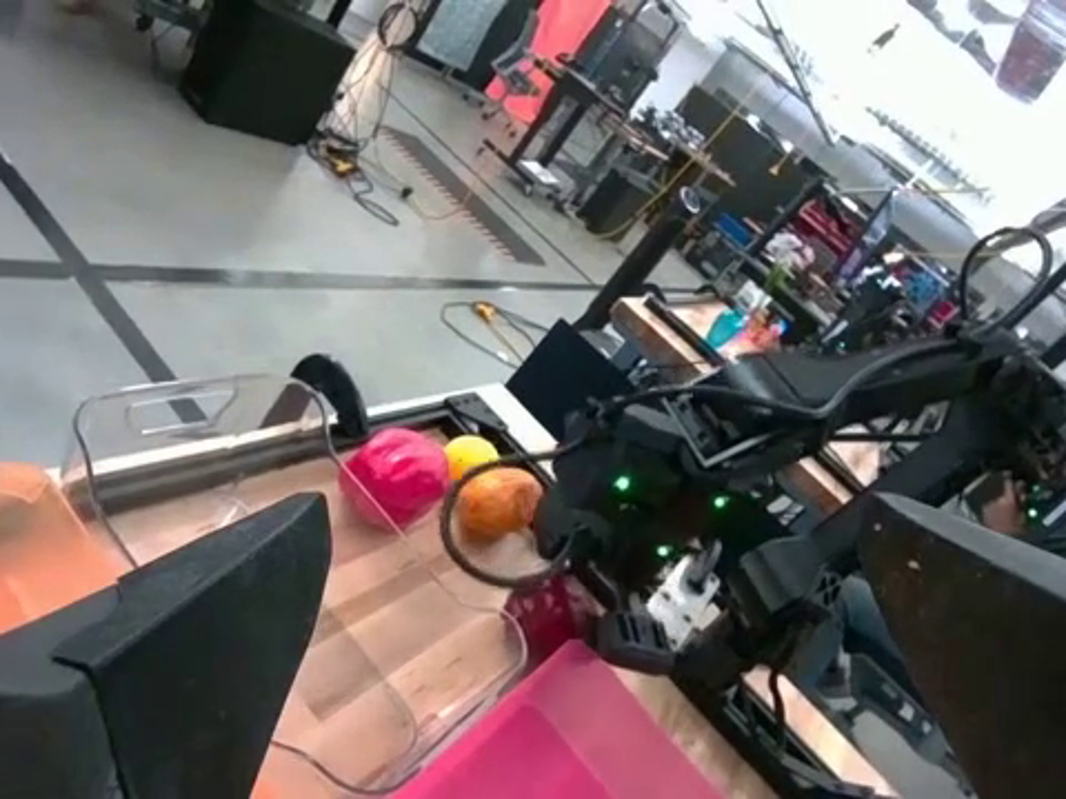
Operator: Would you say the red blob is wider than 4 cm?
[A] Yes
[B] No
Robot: [A]
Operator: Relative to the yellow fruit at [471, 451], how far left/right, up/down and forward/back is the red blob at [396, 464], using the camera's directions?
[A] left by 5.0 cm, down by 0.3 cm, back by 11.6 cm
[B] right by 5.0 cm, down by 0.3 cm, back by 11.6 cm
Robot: [A]
